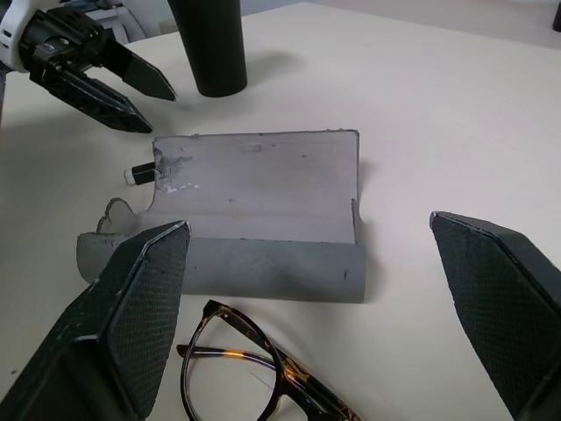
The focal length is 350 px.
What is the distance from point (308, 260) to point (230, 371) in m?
0.063

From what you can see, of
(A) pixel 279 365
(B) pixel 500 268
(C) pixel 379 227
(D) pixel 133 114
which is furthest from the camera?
(D) pixel 133 114

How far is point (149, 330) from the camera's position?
0.230 ft

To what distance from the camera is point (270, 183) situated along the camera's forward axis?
236 millimetres

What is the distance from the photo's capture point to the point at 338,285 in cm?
16.2

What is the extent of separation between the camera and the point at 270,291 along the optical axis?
172 millimetres

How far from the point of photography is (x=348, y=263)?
160 mm

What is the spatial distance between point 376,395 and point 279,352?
0.045 meters

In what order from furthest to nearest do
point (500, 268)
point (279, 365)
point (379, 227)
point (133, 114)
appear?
point (133, 114) → point (379, 227) → point (279, 365) → point (500, 268)

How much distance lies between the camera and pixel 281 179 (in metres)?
0.234

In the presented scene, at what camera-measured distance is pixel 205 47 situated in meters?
0.350

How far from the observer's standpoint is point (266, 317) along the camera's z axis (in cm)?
17.9

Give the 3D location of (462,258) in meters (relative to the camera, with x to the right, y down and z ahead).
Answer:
(0.046, 0.012, 0.085)

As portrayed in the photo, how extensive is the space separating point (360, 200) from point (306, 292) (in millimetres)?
95

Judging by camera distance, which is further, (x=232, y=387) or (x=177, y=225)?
(x=232, y=387)

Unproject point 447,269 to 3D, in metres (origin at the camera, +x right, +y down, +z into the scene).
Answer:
(0.046, 0.016, 0.093)

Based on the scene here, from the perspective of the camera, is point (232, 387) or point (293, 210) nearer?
point (232, 387)

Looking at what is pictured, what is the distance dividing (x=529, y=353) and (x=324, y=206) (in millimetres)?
167

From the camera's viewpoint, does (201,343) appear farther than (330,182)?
No

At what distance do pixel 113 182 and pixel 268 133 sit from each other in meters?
0.148

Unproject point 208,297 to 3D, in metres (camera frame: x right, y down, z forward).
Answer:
(-0.037, 0.047, 0.188)

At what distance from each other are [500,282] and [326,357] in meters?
0.106

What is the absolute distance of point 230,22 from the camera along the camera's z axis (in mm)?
353
